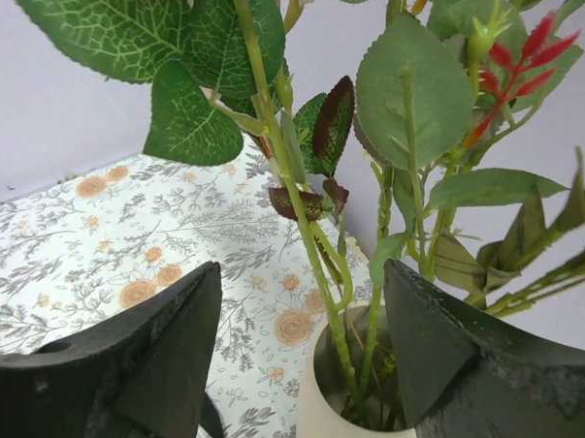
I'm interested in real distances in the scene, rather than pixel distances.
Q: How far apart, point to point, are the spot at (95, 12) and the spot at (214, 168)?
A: 51 cm.
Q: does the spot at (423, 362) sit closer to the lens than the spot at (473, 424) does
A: Nope.
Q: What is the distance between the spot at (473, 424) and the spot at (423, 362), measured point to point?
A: 3 cm.
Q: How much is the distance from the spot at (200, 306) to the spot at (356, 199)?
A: 41 cm.
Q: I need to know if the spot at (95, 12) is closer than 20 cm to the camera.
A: Yep.
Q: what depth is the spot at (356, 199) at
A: 51 cm.
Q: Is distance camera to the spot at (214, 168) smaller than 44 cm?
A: Nope.
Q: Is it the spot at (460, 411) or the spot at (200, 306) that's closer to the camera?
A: The spot at (460, 411).
